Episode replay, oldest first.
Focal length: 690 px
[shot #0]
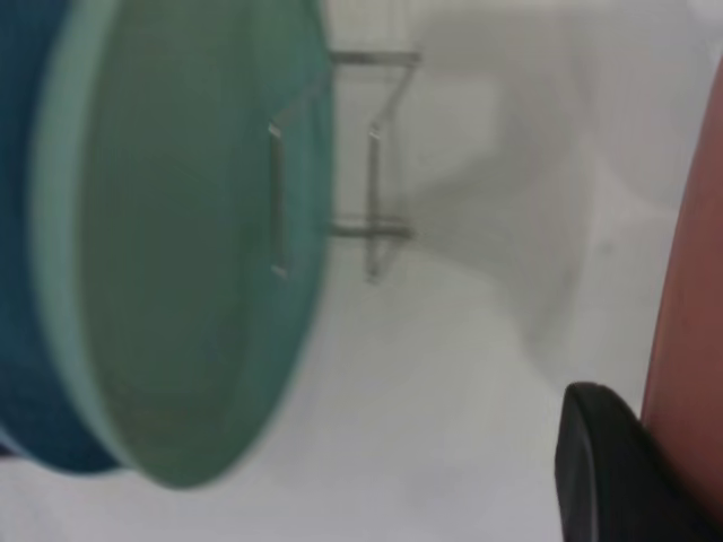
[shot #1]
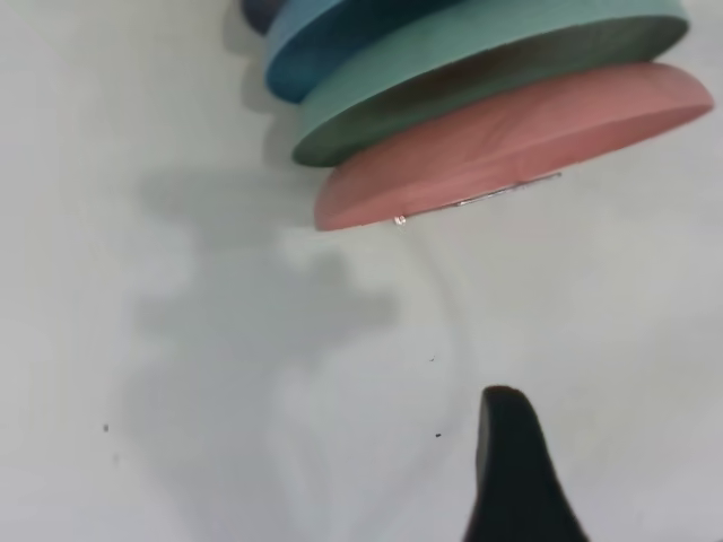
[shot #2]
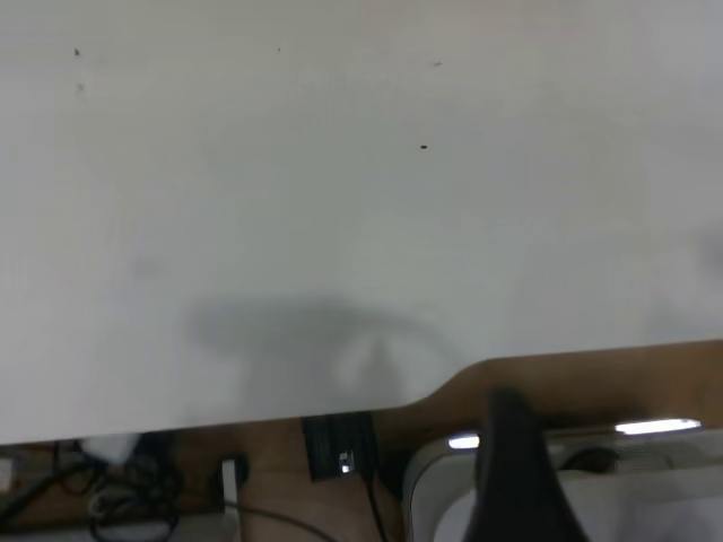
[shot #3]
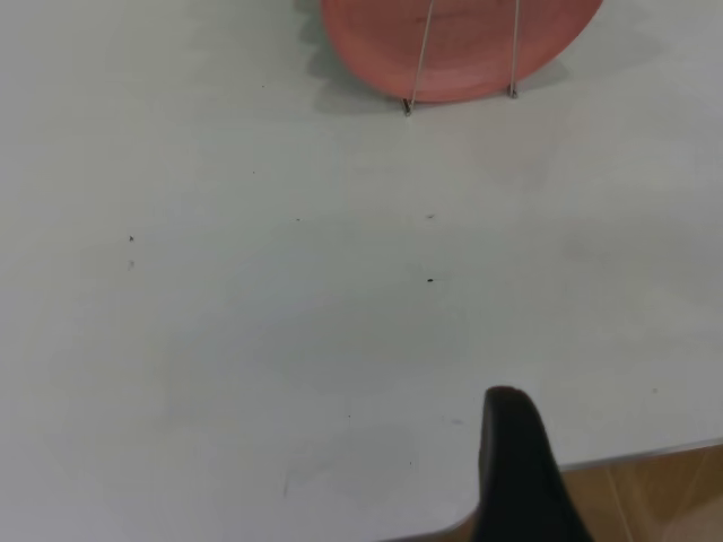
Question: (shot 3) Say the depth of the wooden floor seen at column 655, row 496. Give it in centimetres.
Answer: 41 cm.

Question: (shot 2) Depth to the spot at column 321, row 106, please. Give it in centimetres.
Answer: 42 cm.

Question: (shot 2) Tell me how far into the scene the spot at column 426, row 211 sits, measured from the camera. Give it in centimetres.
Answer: 42 cm.

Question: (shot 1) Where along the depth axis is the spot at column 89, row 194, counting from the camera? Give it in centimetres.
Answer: 43 cm.

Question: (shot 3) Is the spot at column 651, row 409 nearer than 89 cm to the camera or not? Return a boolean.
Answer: True

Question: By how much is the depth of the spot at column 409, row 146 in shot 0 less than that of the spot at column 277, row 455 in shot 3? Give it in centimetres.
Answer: 8 cm.

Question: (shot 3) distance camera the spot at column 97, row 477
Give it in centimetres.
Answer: 42 cm.

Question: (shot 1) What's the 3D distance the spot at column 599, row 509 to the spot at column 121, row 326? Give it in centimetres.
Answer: 34 cm.

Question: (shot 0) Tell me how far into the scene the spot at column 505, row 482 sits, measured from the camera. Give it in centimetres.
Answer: 40 cm.

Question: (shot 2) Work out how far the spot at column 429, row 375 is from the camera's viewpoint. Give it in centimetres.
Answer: 42 cm.

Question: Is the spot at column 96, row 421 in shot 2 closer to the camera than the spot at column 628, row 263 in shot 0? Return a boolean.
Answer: False

